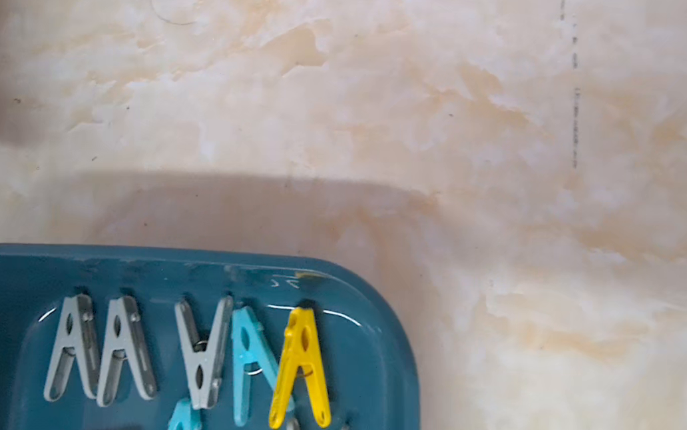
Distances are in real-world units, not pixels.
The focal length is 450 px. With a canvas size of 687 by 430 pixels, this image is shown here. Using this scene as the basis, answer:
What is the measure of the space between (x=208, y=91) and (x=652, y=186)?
0.861ft

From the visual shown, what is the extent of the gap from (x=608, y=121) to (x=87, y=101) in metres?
0.33

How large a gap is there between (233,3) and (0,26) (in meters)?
0.18

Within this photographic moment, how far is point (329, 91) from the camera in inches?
11.07

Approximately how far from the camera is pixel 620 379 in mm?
222

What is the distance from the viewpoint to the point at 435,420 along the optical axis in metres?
0.23

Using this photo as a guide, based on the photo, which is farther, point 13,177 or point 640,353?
point 13,177

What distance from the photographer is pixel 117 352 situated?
9.67 inches

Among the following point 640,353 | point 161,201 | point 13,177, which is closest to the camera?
point 640,353

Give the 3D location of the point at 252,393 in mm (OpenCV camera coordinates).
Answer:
(-50, 91, 238)

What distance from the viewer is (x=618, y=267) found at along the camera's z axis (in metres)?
0.23

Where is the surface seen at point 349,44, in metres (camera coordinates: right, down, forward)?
(0.003, -0.099, 0.287)

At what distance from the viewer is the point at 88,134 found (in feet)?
0.98

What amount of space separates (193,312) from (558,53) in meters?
0.25

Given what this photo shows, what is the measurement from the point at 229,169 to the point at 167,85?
7.5 cm

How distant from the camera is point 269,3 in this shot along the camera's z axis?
11.91 inches

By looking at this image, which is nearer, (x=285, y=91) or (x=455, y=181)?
(x=455, y=181)

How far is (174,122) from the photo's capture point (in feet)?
0.95

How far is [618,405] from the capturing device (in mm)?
219

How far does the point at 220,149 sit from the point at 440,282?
154 millimetres

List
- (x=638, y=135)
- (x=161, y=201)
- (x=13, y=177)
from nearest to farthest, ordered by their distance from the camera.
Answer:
(x=638, y=135)
(x=161, y=201)
(x=13, y=177)

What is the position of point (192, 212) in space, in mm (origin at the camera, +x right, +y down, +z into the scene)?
(-94, -1, 273)

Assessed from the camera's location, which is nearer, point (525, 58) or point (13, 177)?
point (525, 58)
